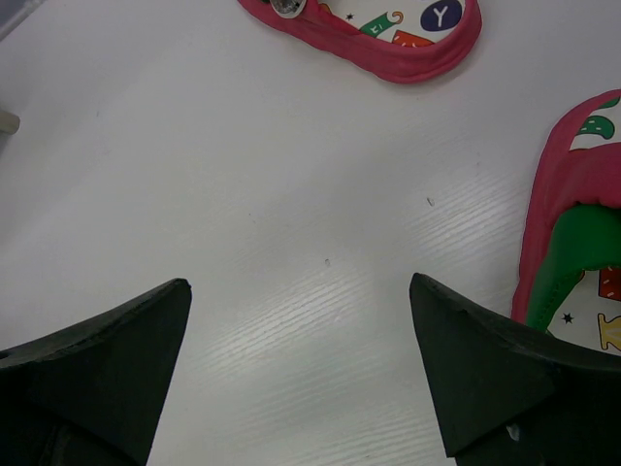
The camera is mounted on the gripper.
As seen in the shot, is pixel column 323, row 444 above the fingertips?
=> No
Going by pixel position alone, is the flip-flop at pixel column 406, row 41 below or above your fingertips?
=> Above
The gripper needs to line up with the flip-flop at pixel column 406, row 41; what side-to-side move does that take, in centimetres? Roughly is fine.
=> Right: 7 centimetres
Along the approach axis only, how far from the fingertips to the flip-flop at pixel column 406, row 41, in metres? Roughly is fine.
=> 0.19 metres
